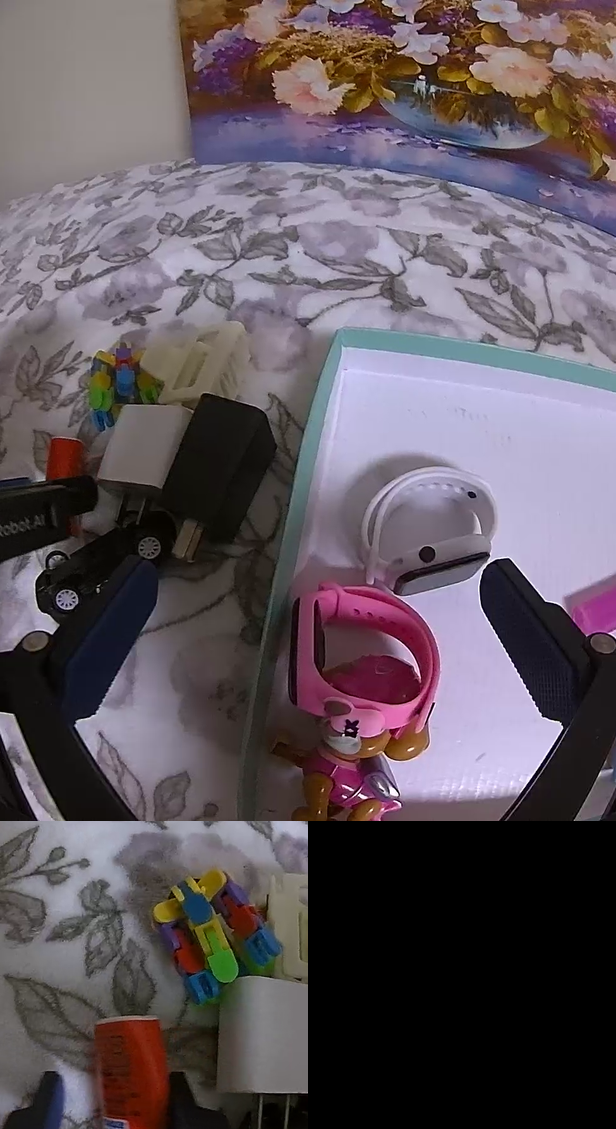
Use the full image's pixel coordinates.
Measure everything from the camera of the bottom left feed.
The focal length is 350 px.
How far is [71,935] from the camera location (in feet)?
0.450

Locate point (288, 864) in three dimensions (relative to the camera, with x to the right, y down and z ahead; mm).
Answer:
(75, -60, 173)

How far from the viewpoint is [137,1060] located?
0.108 metres

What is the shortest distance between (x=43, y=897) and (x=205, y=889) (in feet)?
0.222

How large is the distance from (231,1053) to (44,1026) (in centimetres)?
6.9

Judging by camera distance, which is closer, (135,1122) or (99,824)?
(135,1122)

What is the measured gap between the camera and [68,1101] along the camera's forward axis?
0.119 meters

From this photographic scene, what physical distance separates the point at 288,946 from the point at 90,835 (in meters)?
0.101

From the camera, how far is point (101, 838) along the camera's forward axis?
0.154 metres

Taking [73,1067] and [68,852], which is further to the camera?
[68,852]

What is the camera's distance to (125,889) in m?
0.148

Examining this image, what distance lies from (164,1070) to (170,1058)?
0.021 meters

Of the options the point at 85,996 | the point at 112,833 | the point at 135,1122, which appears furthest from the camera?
the point at 112,833

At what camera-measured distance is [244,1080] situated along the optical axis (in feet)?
0.359

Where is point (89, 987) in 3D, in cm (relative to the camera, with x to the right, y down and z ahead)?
(-2.5, 0.5, 13.3)

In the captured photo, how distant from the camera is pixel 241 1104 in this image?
132 millimetres

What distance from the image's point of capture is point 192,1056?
0.134 metres
